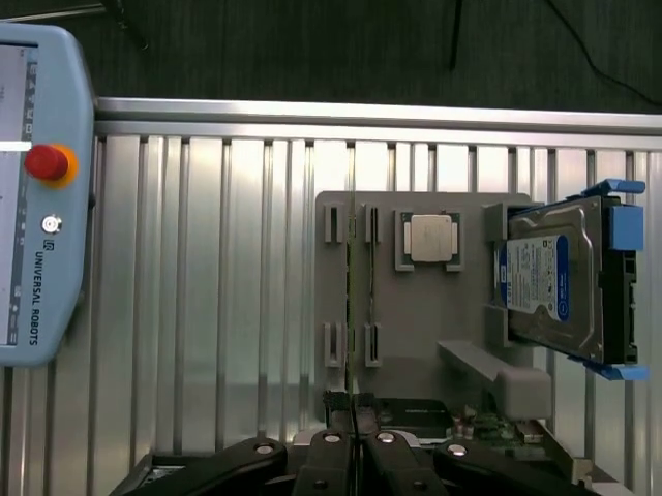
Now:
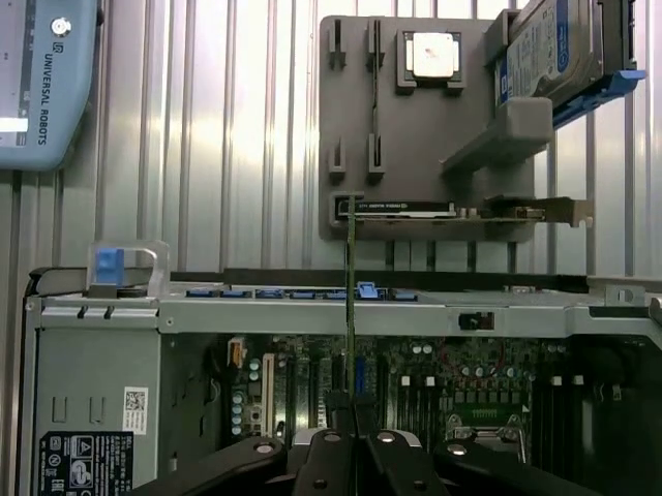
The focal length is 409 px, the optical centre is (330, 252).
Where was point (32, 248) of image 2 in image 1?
[24, 434]
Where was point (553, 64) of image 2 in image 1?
[553, 304]
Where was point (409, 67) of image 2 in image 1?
[406, 251]
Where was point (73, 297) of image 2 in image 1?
out of view
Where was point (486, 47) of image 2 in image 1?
[486, 224]
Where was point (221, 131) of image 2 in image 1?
[216, 310]
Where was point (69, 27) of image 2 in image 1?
[60, 223]
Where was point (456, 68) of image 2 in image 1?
[455, 251]
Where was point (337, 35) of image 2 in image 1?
[333, 220]
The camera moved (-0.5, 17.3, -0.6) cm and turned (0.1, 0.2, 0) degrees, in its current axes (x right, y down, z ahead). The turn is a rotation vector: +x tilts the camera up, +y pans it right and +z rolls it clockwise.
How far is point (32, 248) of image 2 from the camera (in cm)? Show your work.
Same point in image 1: (24, 434)
Lens distortion: small
Corrected for the turn = (24, 434) rotated by (-0.1, -0.2, 0) degrees = (22, 435)
Parallax in y = 435 - 248 = 187 px
Pixels from centre = 435 - 252 = 183 px
Depth = (focal length * move down - pixels from centre * move ahead) / parallax = (409 * 17.3 - 183 * (-0.6)) / 187 = (7075.7 - (-109.8)) / 187 = 7185.5 / 187 = 38.4 cm
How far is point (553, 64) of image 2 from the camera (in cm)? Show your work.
Same point in image 1: (553, 304)
Lens distortion: small
Corrected for the turn = (553, 304) rotated by (-0.1, -0.2, 0) degrees = (551, 305)
Parallax in y = 305 - 64 = 241 px
Pixels from centre = 305 - 252 = 53 px
Depth = (focal length * move down - pixels from centre * move ahead) / parallax = (409 * 17.3 - 53 * (-0.6)) / 241 = (7075.7 - (-31.8)) / 241 = 7107.5 / 241 = 29.5 cm
